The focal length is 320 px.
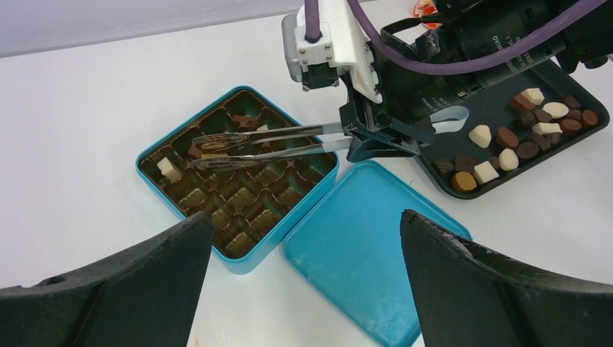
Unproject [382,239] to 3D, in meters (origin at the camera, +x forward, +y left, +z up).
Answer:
(0.406, -0.096, -0.083)

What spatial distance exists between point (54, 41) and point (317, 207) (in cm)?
52.8

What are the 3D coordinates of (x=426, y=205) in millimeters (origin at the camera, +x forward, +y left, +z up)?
(432, -162, -43)

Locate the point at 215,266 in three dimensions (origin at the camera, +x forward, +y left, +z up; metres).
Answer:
(0.380, 0.108, -0.110)

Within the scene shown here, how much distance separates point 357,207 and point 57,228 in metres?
0.373

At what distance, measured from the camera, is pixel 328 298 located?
368 millimetres

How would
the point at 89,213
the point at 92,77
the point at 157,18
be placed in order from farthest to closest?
the point at 157,18 > the point at 92,77 > the point at 89,213

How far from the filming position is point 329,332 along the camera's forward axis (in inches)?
13.91

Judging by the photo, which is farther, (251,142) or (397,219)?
(397,219)

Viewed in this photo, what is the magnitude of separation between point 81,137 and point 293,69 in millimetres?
396

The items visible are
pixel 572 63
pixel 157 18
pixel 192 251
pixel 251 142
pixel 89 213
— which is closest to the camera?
pixel 192 251

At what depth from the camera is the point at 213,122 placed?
429mm

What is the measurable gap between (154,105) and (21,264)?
10.18 inches

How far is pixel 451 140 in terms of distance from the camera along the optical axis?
488 mm

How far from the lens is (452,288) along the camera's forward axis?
0.093m

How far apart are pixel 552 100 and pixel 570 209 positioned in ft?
0.679

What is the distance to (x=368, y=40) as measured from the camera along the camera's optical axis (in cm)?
24.4

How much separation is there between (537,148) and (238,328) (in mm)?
481

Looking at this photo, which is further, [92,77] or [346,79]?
[92,77]

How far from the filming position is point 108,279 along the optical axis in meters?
0.074

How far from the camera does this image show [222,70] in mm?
530

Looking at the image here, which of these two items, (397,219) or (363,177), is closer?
(397,219)

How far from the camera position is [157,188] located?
0.375 metres
